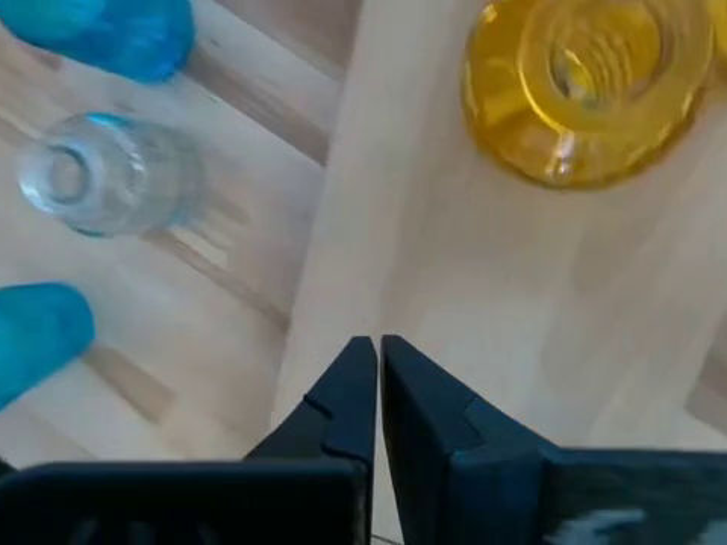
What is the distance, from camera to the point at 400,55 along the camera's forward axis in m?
0.230

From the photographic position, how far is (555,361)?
249 millimetres

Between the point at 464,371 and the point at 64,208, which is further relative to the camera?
the point at 464,371

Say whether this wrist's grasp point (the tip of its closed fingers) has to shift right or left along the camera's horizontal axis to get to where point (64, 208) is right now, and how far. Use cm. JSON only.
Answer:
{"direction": "left", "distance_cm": 13.7}

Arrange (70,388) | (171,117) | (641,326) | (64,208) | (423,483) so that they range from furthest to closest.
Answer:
(70,388)
(171,117)
(641,326)
(64,208)
(423,483)

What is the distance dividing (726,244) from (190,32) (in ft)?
0.964

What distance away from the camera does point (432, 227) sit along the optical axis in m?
0.244

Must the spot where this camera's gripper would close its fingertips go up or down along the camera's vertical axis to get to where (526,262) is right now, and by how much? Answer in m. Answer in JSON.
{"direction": "up", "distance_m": 0.023}

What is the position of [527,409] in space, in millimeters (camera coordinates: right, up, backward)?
(83, -70, -255)

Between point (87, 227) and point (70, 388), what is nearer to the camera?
point (87, 227)

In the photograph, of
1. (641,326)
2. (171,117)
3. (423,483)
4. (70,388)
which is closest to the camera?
(423,483)

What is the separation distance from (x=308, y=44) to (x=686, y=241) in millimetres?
216

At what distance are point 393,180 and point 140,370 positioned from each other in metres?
0.217

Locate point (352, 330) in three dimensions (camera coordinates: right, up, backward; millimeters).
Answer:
(-6, -30, -257)

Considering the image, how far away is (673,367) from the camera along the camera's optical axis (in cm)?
24.3

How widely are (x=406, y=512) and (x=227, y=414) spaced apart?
269 millimetres

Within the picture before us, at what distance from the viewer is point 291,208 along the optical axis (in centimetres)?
29.3

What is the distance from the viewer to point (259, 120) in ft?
0.936

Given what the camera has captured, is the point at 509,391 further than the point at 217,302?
No

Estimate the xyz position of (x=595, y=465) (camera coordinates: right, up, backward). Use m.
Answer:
(0.017, -0.014, -0.036)

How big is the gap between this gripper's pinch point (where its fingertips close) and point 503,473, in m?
0.062

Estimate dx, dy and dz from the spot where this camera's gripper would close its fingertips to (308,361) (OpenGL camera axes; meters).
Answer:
(-0.033, -0.029, -0.153)

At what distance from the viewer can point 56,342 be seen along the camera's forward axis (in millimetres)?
285

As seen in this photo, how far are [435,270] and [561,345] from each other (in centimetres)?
7.2

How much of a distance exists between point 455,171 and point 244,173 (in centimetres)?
12.8

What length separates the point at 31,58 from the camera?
29.3 cm

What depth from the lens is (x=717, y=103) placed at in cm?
22.0
